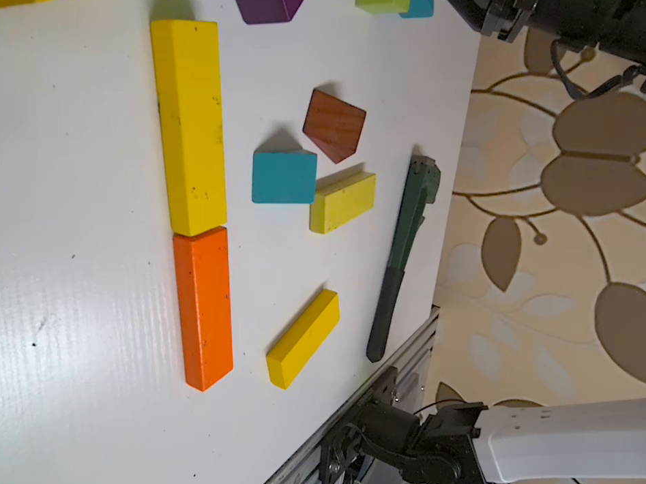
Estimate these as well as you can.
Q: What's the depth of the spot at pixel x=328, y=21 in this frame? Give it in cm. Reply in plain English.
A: The z-distance from the camera to the spot at pixel x=328, y=21 is 33.3cm.
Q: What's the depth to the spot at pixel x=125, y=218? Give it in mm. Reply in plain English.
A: From the viewpoint of this photo, the spot at pixel x=125, y=218 is 209mm away.
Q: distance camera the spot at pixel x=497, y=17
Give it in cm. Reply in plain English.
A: The camera is separated from the spot at pixel x=497, y=17 by 37.1cm.
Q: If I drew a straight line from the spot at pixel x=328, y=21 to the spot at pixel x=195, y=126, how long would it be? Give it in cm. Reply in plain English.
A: distance from the spot at pixel x=328, y=21 to the spot at pixel x=195, y=126 is roughly 15.5cm
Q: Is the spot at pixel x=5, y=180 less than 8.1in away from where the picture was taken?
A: Yes.
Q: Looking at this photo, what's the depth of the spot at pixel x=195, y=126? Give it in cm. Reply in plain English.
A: Along the camera's viewing axis, the spot at pixel x=195, y=126 is 22.0cm out.
